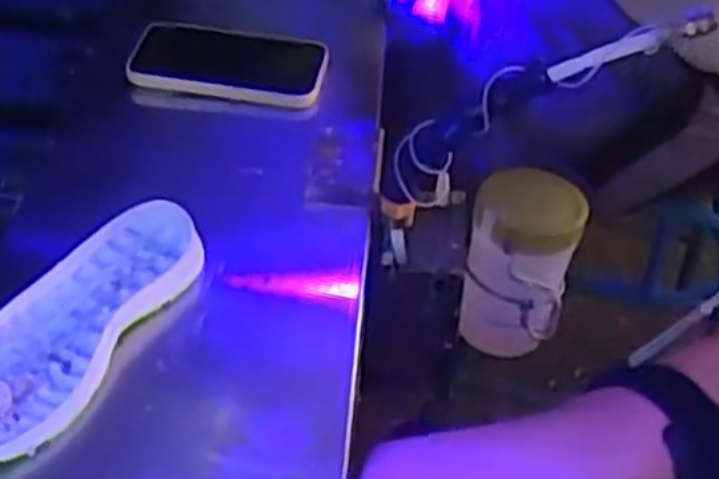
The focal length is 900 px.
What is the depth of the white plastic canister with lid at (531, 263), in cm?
67.1
